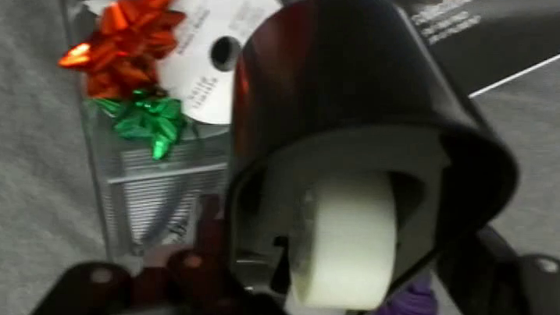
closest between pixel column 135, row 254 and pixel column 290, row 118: Pixel column 290, row 118
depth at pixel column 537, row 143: 46.7 cm
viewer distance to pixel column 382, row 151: 13.0 cm
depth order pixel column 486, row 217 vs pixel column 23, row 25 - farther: Pixel column 23, row 25
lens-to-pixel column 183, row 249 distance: 12.3 cm
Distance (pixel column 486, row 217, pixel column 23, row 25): 28.0 cm
